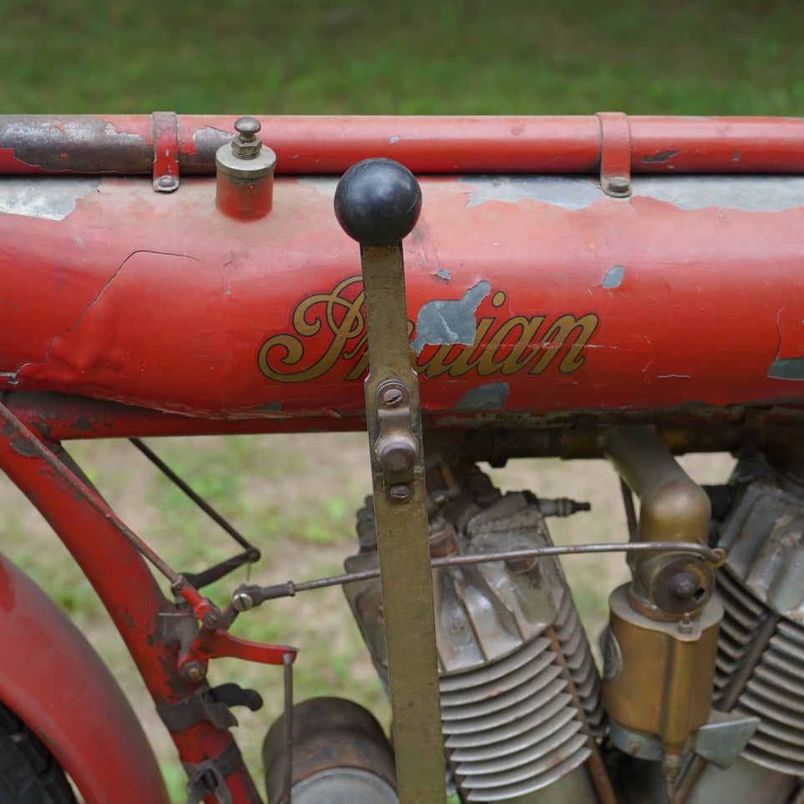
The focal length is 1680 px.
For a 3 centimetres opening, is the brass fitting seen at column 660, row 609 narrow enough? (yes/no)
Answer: No.
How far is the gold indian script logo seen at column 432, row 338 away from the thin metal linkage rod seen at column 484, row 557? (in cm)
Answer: 13.2
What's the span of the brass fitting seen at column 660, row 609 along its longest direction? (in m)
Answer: 0.212
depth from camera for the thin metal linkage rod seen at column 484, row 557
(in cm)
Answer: 94.7
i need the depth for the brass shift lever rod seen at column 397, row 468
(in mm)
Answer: 841
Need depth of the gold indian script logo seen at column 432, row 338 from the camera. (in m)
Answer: 0.905
